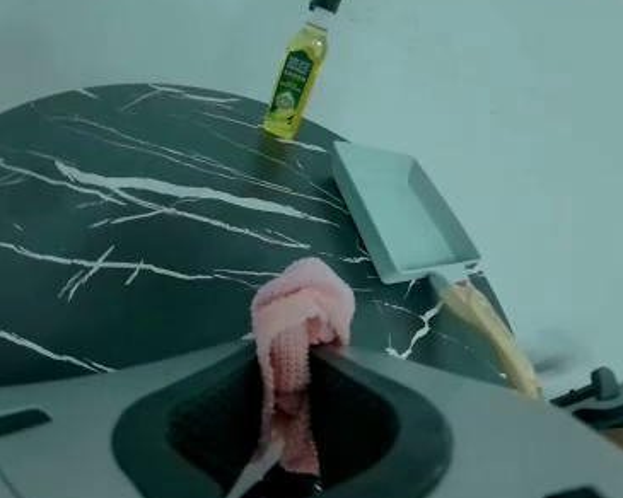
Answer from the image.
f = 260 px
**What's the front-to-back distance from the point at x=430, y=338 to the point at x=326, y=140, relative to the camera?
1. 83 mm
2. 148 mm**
2

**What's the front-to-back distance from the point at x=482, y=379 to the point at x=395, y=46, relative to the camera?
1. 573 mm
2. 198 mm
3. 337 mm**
2

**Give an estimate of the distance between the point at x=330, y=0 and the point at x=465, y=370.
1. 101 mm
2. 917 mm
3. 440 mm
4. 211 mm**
3

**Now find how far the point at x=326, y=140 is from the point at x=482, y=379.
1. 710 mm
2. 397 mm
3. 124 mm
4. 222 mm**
2

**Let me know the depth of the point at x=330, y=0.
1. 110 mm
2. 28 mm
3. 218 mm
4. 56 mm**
3

